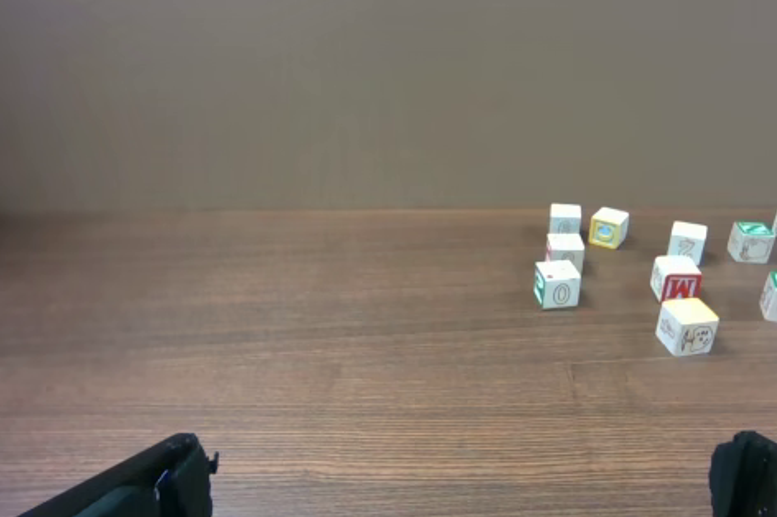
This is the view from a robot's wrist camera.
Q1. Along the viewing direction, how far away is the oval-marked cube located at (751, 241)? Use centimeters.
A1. 50.3 centimeters

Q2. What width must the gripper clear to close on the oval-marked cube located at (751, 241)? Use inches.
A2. 1.5 inches

